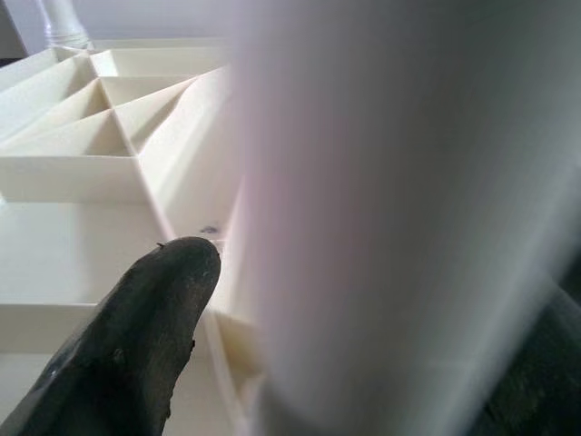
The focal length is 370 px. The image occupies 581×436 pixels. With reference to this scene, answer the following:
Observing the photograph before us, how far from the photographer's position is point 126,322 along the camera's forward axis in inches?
2.43

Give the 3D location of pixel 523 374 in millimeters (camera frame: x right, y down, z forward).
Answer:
(38, 27, 60)

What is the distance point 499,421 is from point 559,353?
1.6cm

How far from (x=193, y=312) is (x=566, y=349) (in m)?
0.068

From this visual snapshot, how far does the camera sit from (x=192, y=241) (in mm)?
93

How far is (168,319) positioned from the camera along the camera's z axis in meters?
0.069

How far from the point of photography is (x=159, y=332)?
0.066m

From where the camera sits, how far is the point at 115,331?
0.060 meters

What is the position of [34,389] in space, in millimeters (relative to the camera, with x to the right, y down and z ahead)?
(-40, 28, 57)

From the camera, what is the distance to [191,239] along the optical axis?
0.094 m

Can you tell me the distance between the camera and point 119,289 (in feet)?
0.234

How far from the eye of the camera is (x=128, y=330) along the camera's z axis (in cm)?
6.1

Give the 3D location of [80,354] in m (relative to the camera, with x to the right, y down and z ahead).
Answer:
(-0.032, 0.022, 0.056)

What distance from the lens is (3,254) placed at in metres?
0.208
